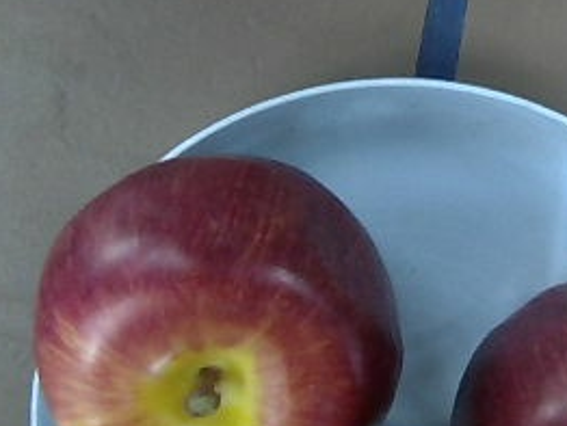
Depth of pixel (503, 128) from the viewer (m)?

0.239 metres

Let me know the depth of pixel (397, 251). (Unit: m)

0.261 metres

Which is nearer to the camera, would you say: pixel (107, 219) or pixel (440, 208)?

pixel (107, 219)

